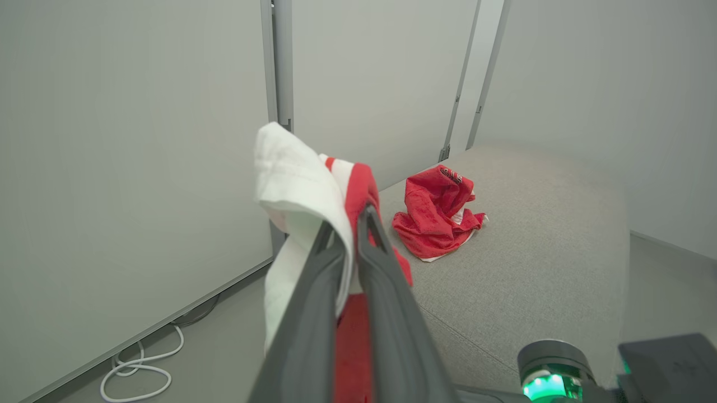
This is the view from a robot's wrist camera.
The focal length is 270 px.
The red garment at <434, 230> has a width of 161 mm.
